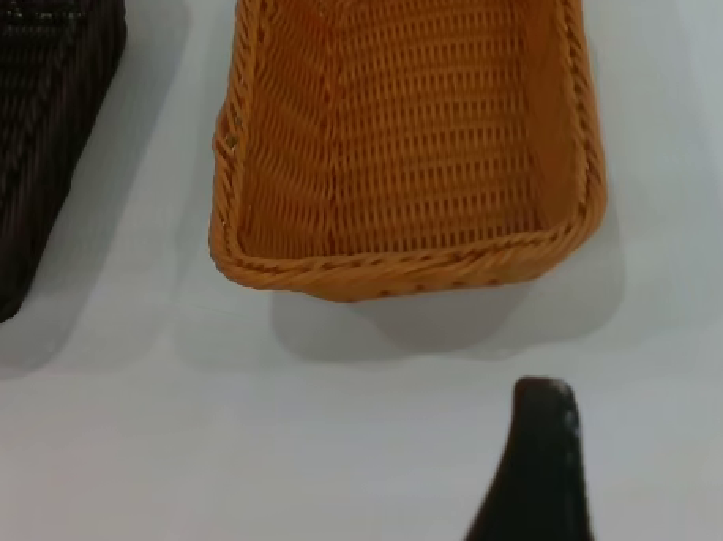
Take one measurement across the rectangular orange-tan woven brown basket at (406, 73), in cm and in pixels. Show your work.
Actual size ≈ 19.7 cm
Opposite edges: (232, 72), (590, 64)
Size in the image = sqrt((590 - 232)^2 + (72 - 64)^2) = 358 px
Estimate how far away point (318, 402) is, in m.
0.51
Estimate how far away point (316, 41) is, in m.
0.63
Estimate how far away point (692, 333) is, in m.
0.50
